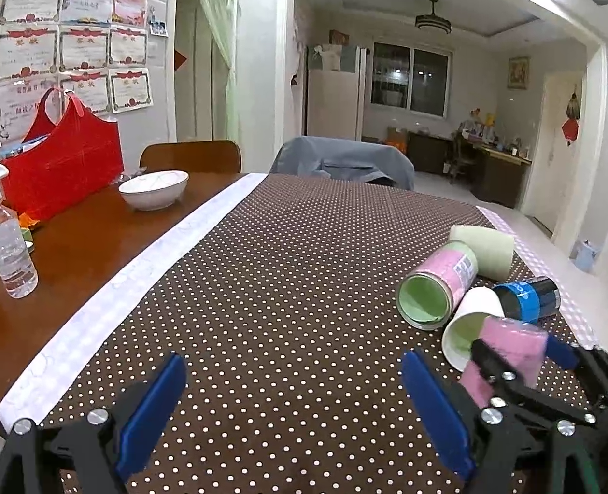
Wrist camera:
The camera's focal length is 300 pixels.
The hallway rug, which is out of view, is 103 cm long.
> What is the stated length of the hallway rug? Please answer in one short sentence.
The hallway rug is 103 cm long.
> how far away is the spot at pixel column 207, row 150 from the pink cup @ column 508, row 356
43 inches.
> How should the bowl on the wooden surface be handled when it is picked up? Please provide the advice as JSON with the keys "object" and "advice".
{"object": "bowl", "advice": "Grip it gently by the rim and keep it level while lifting."}
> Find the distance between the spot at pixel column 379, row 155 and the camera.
41 inches.
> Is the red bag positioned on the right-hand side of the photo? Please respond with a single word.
No
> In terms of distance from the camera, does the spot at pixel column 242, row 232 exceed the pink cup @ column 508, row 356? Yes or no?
Yes.
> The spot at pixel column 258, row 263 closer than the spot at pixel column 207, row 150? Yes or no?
Yes.
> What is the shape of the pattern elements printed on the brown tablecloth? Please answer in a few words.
Small round dots
